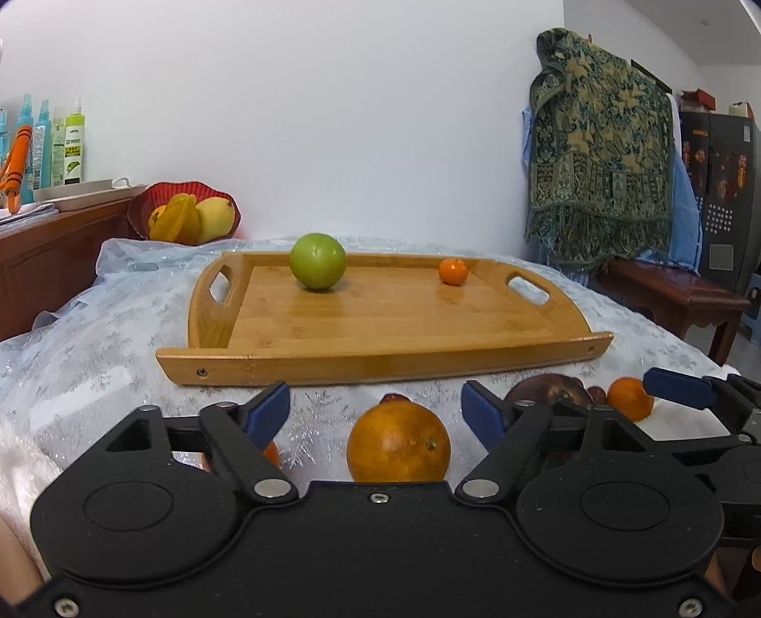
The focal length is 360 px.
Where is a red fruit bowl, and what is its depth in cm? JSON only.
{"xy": [157, 194], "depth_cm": 60.1}
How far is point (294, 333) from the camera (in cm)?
28.8
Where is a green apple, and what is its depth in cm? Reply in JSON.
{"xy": [318, 256], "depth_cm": 35.5}
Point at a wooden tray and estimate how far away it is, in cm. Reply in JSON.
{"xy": [389, 320], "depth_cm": 32.9}
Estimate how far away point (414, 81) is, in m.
0.711
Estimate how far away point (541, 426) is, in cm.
8.4
